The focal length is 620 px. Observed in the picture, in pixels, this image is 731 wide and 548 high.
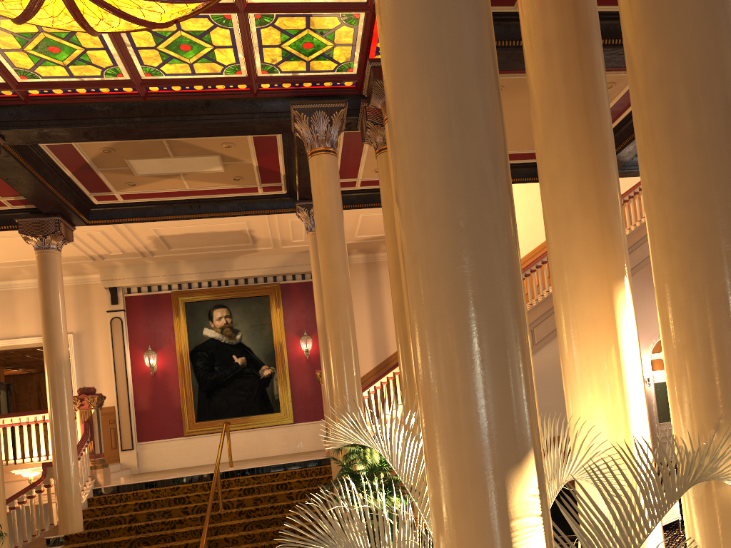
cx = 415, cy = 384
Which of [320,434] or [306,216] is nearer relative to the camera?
[306,216]

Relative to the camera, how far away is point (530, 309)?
1241cm

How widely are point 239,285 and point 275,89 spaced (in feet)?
26.6

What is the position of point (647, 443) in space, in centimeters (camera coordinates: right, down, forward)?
(73, 18, 194)

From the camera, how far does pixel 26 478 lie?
10.7m

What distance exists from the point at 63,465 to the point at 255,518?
10.00 feet

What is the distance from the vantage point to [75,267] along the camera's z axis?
13974 mm

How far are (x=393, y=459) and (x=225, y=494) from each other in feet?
29.4

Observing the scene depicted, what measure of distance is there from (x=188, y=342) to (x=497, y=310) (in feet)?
46.6

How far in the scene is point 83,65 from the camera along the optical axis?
6.49m

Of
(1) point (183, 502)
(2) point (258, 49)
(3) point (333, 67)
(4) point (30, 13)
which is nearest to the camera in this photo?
(4) point (30, 13)

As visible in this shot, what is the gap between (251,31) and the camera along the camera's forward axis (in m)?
6.28

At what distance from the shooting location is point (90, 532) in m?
9.54

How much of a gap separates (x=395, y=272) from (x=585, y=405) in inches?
199

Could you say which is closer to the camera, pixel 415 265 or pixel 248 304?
pixel 415 265

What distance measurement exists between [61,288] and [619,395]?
9.84 meters

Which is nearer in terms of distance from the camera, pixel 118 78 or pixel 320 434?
pixel 118 78

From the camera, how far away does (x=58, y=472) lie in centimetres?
958

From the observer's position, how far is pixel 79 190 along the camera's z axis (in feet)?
31.3

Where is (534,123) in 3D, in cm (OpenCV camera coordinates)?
(54, -120, 286)

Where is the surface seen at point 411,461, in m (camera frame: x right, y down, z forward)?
(-0.01, 0.27, 2.22)

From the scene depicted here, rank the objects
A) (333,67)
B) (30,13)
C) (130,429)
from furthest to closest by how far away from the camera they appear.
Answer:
(130,429)
(333,67)
(30,13)

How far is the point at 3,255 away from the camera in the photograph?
12.5 meters
